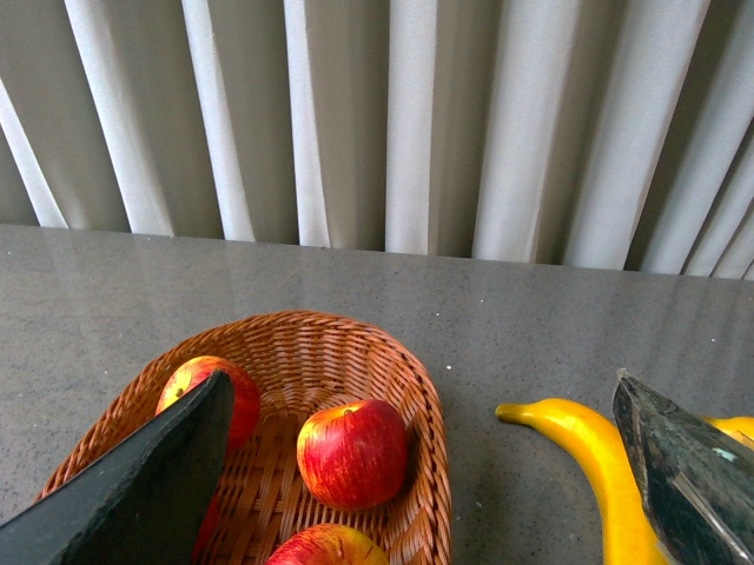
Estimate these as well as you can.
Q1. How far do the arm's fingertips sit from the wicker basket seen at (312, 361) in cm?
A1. about 34.2 centimeters

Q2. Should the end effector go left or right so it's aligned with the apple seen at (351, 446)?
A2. left

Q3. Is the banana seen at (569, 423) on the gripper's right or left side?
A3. right

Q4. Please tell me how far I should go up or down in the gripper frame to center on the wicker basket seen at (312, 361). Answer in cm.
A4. 20.6 centimeters down

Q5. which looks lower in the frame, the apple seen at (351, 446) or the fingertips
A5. the apple seen at (351, 446)

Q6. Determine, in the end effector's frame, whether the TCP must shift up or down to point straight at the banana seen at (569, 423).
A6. down

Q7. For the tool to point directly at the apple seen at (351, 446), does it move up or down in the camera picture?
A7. down

